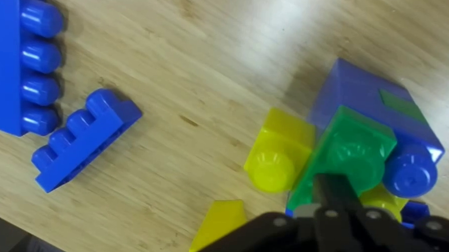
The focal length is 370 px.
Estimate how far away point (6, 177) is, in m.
0.41
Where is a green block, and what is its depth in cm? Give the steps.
Pixel: (362, 127)
Edges: (310, 155), (374, 188)
Apparent size = sqrt((374 - 310)**2 + (188 - 155)**2) = 72 px
True size ~ 3.3 cm
Depth = focal length * true size / apparent size = 370 * 3.3 / 72 = 17.0 cm
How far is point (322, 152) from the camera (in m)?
0.17
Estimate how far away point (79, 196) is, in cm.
39.9
